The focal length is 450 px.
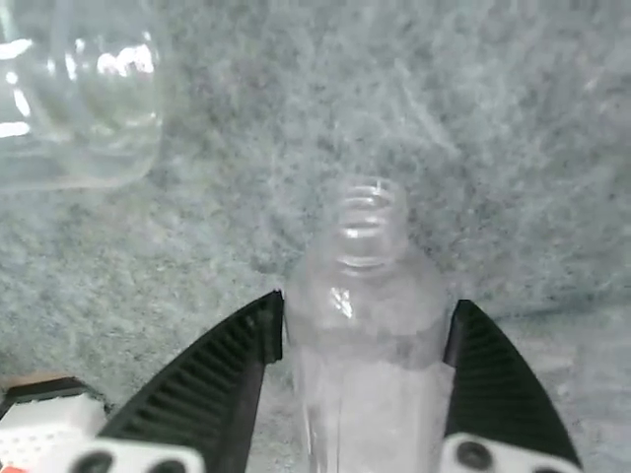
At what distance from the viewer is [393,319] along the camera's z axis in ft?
0.393

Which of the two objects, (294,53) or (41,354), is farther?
(41,354)

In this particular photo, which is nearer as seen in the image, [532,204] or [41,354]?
[532,204]

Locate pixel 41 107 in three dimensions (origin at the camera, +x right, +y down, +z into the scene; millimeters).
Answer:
(-74, -35, 123)

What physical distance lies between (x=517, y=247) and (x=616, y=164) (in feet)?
0.104

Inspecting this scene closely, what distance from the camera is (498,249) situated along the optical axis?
0.420 ft

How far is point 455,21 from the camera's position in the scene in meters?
0.097

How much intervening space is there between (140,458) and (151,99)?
0.085m

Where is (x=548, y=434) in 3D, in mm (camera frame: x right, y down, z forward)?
(43, 36, 80)

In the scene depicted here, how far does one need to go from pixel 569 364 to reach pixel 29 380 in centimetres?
22.3

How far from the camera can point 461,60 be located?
10.2 centimetres

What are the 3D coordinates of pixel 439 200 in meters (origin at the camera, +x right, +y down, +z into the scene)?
(0.035, -0.009, 0.122)

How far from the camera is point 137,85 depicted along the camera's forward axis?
0.115 metres

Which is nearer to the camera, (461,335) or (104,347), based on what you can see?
(461,335)

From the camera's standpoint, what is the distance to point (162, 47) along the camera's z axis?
0.109 m

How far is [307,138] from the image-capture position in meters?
0.117

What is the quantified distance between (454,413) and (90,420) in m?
0.171

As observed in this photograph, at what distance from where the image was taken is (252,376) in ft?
0.351

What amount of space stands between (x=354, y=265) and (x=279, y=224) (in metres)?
0.027

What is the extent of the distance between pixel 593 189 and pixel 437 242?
0.041 meters

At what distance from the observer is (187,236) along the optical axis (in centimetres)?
14.2
